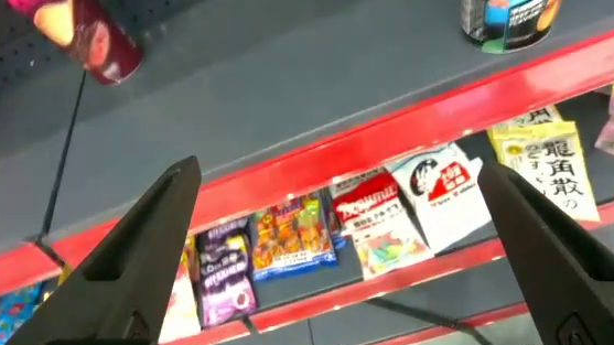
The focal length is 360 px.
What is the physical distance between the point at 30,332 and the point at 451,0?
365mm

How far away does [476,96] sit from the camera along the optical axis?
274 mm

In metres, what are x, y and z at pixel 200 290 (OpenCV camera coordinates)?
(-0.210, 0.233, 0.708)

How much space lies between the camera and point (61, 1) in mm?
369

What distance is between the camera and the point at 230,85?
36.7cm

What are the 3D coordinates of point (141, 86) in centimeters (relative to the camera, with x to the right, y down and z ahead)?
(-19.0, -9.9, 42.6)

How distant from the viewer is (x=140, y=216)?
0.315ft

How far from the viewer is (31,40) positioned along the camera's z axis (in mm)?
509

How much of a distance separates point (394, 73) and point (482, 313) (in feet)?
2.716

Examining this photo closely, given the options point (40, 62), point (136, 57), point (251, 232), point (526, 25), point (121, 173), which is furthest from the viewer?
point (251, 232)

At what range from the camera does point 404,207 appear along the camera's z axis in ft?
2.061

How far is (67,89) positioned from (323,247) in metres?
0.455

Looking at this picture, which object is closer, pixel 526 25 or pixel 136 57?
pixel 526 25

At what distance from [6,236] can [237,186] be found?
251 mm

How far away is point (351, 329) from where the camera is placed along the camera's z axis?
0.964m

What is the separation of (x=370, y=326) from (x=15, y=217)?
832 millimetres

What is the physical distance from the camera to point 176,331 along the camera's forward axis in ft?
2.208

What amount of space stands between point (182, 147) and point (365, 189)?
0.404 m

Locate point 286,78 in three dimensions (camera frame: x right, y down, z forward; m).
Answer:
(-0.019, -0.087, 0.343)

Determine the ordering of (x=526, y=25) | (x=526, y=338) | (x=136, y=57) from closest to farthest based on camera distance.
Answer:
(x=526, y=25) < (x=136, y=57) < (x=526, y=338)

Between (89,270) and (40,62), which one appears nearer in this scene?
(89,270)

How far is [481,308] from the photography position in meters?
0.898

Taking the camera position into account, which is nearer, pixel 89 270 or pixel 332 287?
pixel 89 270
